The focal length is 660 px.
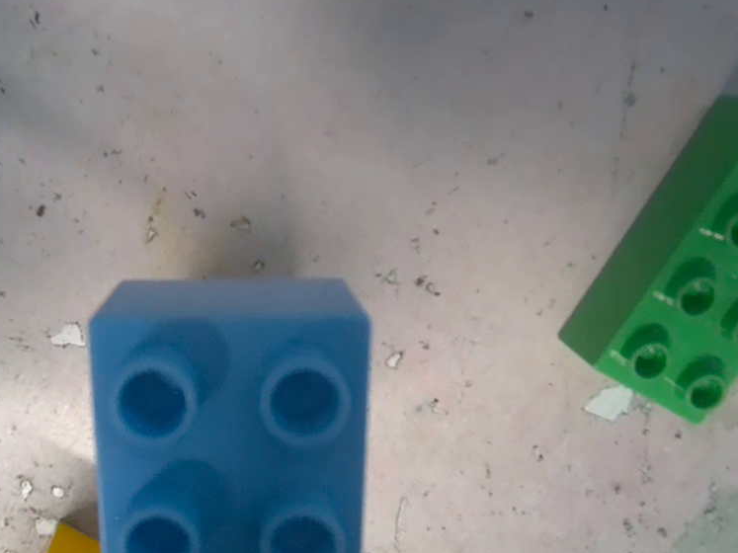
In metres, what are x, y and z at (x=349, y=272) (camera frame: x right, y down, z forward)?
(-0.006, -0.001, 0.176)

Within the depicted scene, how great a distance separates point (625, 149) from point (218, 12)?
0.339 ft

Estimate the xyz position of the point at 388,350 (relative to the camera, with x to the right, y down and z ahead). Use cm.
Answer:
(0.4, 1.9, 18.4)

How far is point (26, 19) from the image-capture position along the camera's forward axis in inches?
5.70

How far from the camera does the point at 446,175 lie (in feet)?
0.575

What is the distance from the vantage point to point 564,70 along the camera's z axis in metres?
0.174

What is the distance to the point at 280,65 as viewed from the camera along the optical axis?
16.0 centimetres

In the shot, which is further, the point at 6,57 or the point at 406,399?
the point at 406,399

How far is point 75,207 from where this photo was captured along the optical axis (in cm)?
15.7

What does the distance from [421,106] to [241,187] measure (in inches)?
1.84

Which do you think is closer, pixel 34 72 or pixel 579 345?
pixel 34 72

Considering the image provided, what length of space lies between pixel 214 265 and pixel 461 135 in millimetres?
67

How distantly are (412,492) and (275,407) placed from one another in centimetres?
12.9

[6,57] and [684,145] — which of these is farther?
[684,145]

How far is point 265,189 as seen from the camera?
167mm

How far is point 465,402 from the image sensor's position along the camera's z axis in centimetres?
19.3

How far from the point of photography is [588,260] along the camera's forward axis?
189mm

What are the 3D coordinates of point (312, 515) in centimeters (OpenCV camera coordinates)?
(-0.7, 2.6, 7.8)

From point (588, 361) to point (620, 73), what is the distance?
0.211 ft

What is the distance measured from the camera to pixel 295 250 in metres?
0.172

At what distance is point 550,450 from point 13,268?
15.4 cm
